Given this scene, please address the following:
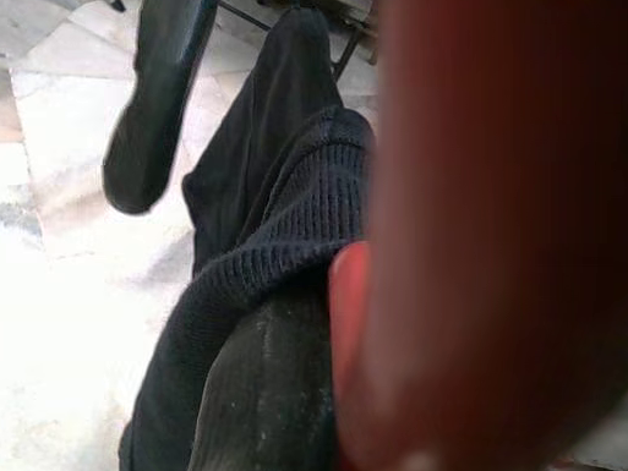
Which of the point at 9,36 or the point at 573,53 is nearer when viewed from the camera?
the point at 573,53

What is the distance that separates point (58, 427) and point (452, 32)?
81.7 cm

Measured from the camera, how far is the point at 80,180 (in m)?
0.948

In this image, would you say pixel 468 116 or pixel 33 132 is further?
pixel 33 132

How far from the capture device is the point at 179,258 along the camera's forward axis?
0.911 metres

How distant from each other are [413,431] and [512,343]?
0.018 m

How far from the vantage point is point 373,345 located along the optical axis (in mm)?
69

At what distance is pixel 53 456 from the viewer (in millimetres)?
689

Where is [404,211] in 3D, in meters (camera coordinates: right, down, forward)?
(0.011, -0.003, 0.061)

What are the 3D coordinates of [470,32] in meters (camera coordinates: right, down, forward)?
(0.015, -0.020, 0.048)

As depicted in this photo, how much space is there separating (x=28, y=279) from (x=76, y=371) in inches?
7.23

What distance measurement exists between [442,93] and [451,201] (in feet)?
0.038

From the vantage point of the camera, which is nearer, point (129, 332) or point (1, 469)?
point (1, 469)

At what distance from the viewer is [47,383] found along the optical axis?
73.9cm

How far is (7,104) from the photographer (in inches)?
39.50

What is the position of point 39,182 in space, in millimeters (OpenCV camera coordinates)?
(-514, -99, 922)

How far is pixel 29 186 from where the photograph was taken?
91.4cm

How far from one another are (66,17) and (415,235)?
1.399 metres

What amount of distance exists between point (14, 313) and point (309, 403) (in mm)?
867

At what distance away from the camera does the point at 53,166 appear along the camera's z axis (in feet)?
3.117

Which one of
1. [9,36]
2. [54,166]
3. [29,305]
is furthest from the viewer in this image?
[9,36]

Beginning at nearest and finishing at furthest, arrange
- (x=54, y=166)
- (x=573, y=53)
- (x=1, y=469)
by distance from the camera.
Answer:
(x=573, y=53)
(x=1, y=469)
(x=54, y=166)

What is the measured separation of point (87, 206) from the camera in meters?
0.922
